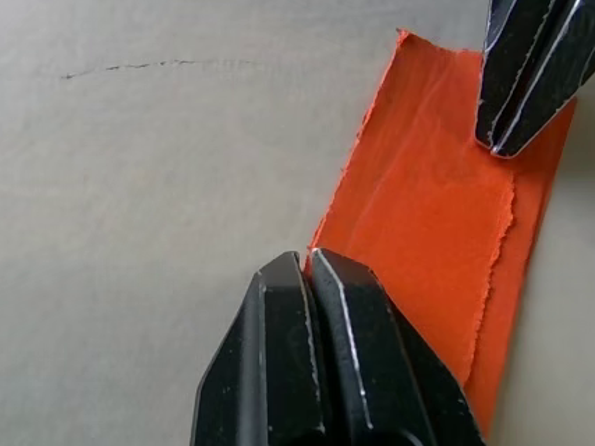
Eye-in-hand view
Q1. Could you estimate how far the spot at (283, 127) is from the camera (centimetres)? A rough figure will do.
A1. 12 cm or so.

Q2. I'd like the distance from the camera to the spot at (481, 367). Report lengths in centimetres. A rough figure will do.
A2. Roughly 10 cm from the viewpoint.

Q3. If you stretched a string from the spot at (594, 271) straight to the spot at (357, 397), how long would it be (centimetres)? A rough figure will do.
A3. Close to 7 cm.

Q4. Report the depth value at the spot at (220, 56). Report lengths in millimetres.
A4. Estimated at 129 mm.

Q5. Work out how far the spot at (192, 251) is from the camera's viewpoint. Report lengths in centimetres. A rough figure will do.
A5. Close to 11 cm.

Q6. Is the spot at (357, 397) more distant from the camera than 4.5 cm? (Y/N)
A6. Y

